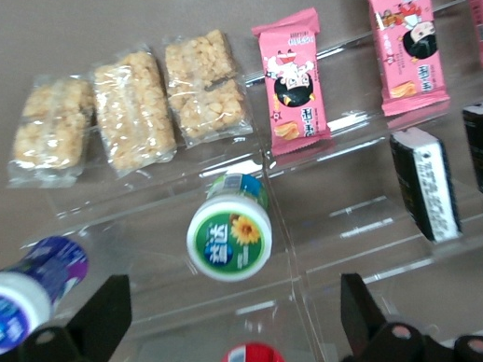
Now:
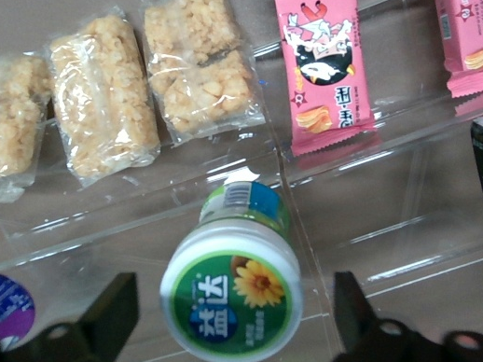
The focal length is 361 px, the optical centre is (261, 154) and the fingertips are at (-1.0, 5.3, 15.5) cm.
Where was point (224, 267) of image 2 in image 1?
[225, 220]
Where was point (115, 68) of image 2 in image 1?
[144, 91]
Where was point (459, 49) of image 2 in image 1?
[387, 84]
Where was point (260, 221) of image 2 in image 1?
[248, 196]
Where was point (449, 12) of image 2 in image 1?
[380, 58]
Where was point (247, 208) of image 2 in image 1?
[239, 189]
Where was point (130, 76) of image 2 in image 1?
[155, 96]
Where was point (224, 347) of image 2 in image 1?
[224, 268]
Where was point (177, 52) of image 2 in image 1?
[190, 80]
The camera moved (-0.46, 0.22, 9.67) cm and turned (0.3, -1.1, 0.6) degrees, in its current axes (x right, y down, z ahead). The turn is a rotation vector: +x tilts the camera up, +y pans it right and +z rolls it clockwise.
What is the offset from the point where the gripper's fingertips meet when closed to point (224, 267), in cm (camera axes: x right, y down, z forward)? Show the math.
In image 1: (225, 220)
Lens distortion: small
Without the rotation = (225, 220) rotated by (-0.3, 1.1, -0.6) degrees = (233, 222)
Shift in y = 222 - 267 = -45 px
Pixels from centre = 222 - 154 = 68 px
Depth = (focal length * move down - pixels from centre * move ahead) / shift = (361 * 0.22 - 68 * 9.67) / (-45) = (79.42 - 657.56) / (-45) = -578.14 / (-45) = 12.8 cm
Right of the camera = (x - centre x) * depth / focal length = (224 - 261) * 12.8 / 361 = -1.3 cm
Down from the camera = (y - centre y) * depth / focal length = (267 - 154) * 12.8 / 361 = 4.0 cm
Offset = (right, down, depth) - fingertips = (-1.3, 4.0, 12.8) - (-1.0, 5.3, 15.5) = (-0.3, -1.3, -2.7) cm
Is that point where the fingertips would close? maybe
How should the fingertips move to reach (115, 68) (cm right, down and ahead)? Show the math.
In image 1: (144, 91)
Lens distortion: small
Without the rotation = (144, 91) rotated by (-0.3, 1.1, -0.6) degrees = (151, 95)
Shift in x = 151 - 115 = 36 px
Pixels from centre = 151 - 261 = -110 px
Depth = (focal length * move right - pixels from centre * move ahead) / shift = (361 * (-0.46) - (-110) * 9.67) / 36 = (-166.06 - (-1063.7)) / 36 = 897.64 / 36 = 24.9 cm
Right of the camera = (x - centre x) * depth / focal length = (115 - 261) * 24.9 / 361 = -10.1 cm
Down from the camera = (y - centre y) * depth / focal length = (68 - 154) * 24.9 / 361 = -5.9 cm
Offset = (right, down, depth) - fingertips = (-10.1, -5.9, 24.9) - (-1.0, 5.3, 15.5) = (-9.1, -11.2, 9.4) cm
Is that point where the fingertips would close? no
